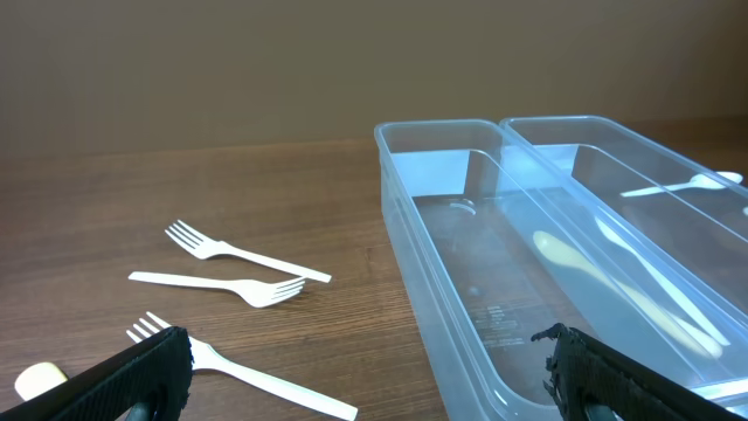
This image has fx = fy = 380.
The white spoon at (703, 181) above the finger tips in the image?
yes
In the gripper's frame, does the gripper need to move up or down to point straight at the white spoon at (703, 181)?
down
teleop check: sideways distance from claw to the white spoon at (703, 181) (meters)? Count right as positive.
+0.277
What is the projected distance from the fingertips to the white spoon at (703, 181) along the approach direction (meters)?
0.226
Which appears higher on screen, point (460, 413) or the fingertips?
the fingertips
